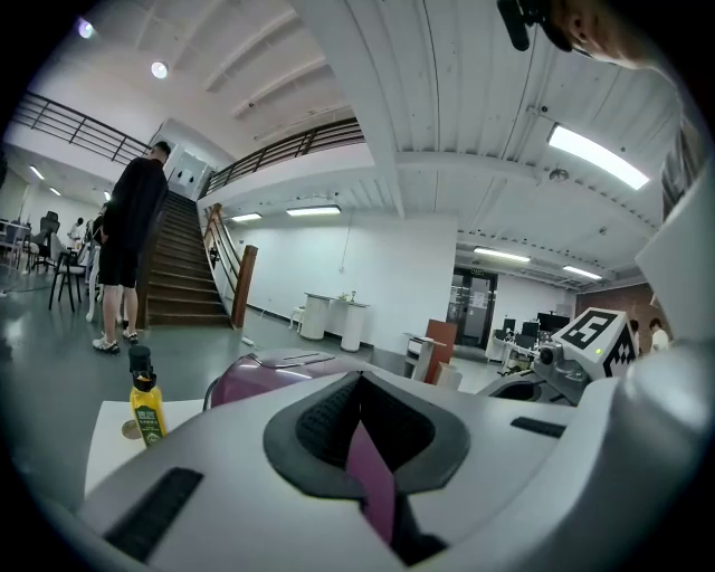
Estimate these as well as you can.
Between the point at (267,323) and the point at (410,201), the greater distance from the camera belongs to the point at (267,323).
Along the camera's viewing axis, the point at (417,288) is 269 cm out.
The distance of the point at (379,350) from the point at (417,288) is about 121 cm.
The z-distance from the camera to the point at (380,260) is 293 cm.
